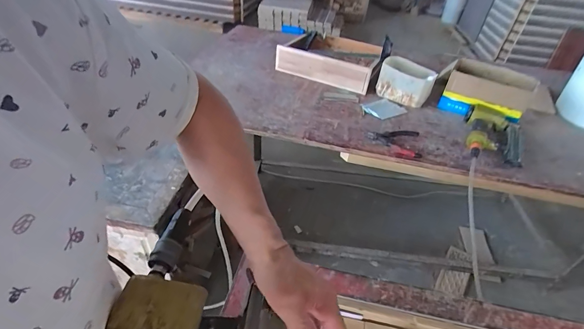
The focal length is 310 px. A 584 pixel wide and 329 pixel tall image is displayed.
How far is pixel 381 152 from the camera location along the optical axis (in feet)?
2.92

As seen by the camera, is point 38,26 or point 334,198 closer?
point 38,26

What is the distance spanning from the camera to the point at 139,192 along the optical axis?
34.55 inches

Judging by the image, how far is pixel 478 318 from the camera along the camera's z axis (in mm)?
479

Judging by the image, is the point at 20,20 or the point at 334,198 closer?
the point at 20,20

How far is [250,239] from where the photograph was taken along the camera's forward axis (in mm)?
336

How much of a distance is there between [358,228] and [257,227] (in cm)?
172.4

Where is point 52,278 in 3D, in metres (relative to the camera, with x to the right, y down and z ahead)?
(-0.146, 0.070, 0.191)

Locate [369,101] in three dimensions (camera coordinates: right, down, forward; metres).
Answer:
(0.279, -0.226, 1.120)

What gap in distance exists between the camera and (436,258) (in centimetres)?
144.8

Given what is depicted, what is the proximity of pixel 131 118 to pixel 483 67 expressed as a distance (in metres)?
1.13

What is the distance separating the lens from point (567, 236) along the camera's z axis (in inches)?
68.12

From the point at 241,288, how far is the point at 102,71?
385mm

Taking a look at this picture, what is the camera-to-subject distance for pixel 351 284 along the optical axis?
515 mm

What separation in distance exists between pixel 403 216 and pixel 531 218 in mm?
691

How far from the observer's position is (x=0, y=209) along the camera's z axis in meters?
0.16

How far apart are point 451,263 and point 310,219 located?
0.85m

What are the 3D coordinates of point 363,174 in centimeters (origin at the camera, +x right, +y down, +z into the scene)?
(44.8, 6.2, 194.4)

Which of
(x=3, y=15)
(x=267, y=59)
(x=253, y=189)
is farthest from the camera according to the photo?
(x=267, y=59)

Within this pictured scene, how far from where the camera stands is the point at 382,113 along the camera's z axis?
1105 mm

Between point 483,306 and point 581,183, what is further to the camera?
point 581,183

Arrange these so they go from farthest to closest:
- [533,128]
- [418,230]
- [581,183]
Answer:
1. [418,230]
2. [533,128]
3. [581,183]

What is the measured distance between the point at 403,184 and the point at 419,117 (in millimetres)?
913
